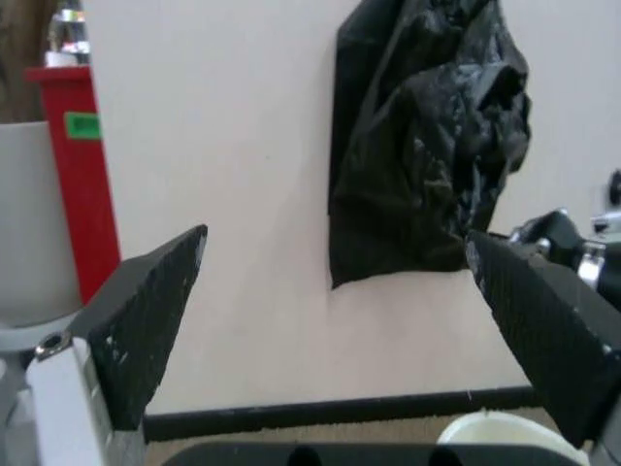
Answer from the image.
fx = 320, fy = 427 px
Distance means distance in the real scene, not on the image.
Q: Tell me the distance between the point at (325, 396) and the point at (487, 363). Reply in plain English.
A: The vector from the point at (325, 396) to the point at (487, 363) has a length of 40.0 cm.
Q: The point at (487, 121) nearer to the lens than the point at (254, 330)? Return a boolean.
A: true
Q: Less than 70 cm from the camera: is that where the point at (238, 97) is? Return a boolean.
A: true
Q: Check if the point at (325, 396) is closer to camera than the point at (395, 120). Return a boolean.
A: false
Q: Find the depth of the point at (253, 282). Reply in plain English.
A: The photo places the point at (253, 282) at a depth of 62.4 cm.
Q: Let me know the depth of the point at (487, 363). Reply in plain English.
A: The range from the camera to the point at (487, 363) is 76.0 cm.
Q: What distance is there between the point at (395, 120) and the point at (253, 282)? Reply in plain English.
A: The point at (253, 282) lies at a distance from the point at (395, 120) of about 35.7 cm.
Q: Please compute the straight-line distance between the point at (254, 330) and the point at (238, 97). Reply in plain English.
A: The point at (254, 330) and the point at (238, 97) sit about 35.0 cm from each other.
